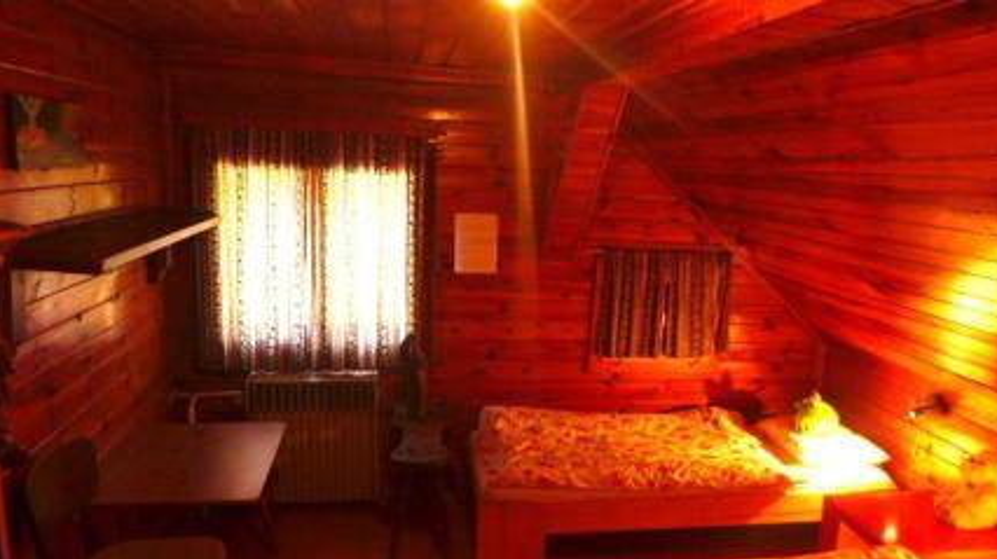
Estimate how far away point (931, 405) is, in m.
4.027
